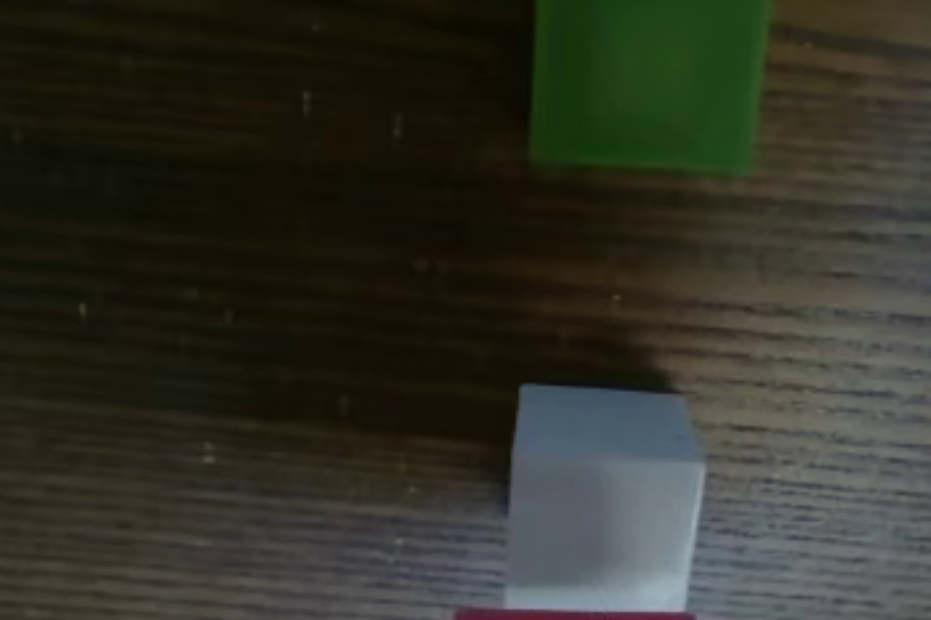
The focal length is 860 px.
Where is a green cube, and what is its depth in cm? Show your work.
Pixel: (653, 6)
Endpoints: (534, 47), (760, 57)
Apparent size = √((760 - 534)² + (57 - 47)²) = 226 px
Real size ≈ 2.4 cm
Distance from the camera = focal length · real size / apparent size = 860 · 2.4 / 226 = 9.1 cm
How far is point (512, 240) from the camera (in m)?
0.128
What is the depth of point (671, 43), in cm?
9.2
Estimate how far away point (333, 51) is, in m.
0.118
